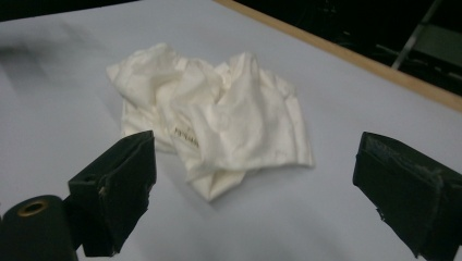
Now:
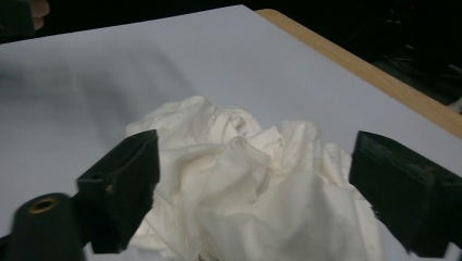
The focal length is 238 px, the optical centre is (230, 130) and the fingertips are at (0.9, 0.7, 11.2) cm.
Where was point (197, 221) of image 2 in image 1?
[172, 110]
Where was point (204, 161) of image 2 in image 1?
[172, 83]
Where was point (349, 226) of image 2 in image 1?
[280, 110]
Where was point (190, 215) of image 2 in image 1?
[165, 108]
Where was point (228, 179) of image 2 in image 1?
[191, 85]
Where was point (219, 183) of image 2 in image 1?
[184, 88]
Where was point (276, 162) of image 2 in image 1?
[227, 84]
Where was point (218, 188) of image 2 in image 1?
[184, 91]
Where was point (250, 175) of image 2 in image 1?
[207, 84]
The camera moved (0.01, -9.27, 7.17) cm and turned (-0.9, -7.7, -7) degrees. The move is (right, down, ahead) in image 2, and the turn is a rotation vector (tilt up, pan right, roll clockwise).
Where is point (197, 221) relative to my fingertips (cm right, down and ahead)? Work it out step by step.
Same point in image 1: (172, 110)
Lens distortion: small
With the camera's turn undone = (172, 110) rotated by (0.9, 7.7, 7) degrees = (208, 102)
Parallax in y = 102 − 221 = -119 px
Pixels from centre = 102 − 130 = -28 px
Depth = (focal length × move down − pixels from centre × move ahead) / parallax = (238 × (-9.27) − (-28) × 7.17) / (-119) = (-2206.26 − (-200.76)) / (-119) = -2005.5 / (-119) = 16.9 cm
Right of the camera = (x − centre x) × depth / focal length = (197 − 230) × 16.9 / 238 = -2.3 cm
Down from the camera = (y − centre y) × depth / focal length = (221 − 130) × 16.9 / 238 = 6.5 cm
From the fingertips = (right, down, depth) − fingertips = (-2.3, 6.5, 16.9) − (0.9, 0.7, 11.2) = (-3.2, 5.8, 5.7) cm
Would the fingertips close on that exact spot? no
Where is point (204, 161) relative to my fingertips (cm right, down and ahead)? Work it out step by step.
Same point in image 1: (172, 83)
Lens distortion: small
With the camera's turn undone = (172, 83) rotated by (0.9, 7.7, 7) degrees = (211, 75)
Parallax in y = 75 − 161 = -86 px
Pixels from centre = 75 − 130 = -55 px
Depth = (focal length × move down − pixels from centre × move ahead) / parallax = (238 × (-9.27) − (-55) × 7.17) / (-86) = (-2206.26 − (-394.35)) / (-86) = -1811.91 / (-86) = 21.1 cm
Right of the camera = (x − centre x) × depth / focal length = (204 − 230) × 21.1 / 238 = -2.3 cm
Down from the camera = (y − centre y) × depth / focal length = (161 − 130) × 21.1 / 238 = 2.7 cm
From the fingertips = (right, down, depth) − fingertips = (-2.3, 2.7, 21.1) − (0.9, 0.7, 11.2) = (-3.2, 2.0, 9.9) cm
Would the fingertips close on that exact spot? no
